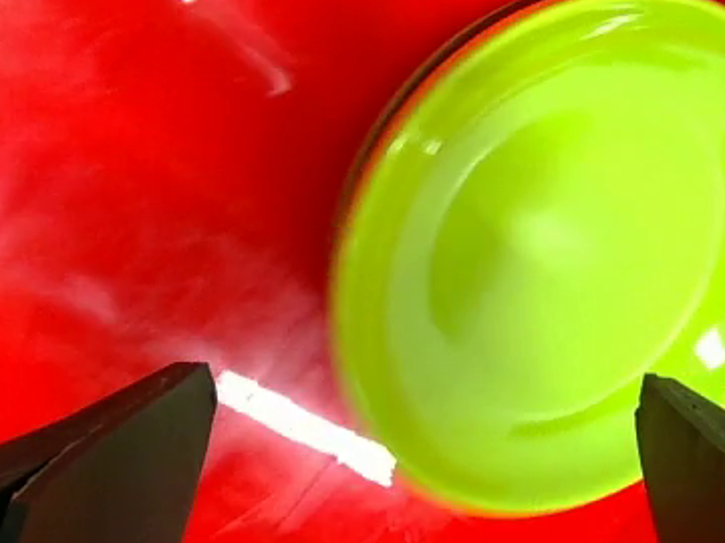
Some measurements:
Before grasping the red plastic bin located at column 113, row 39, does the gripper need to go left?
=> yes
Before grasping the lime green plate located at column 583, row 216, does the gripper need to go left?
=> no
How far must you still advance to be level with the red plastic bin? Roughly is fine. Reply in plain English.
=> The fingertips would draw even with the red plastic bin after a forward move of 78 mm.
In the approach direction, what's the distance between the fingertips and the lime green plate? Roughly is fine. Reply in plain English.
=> The approach depth from the fingertips to the lime green plate is about 71 mm.
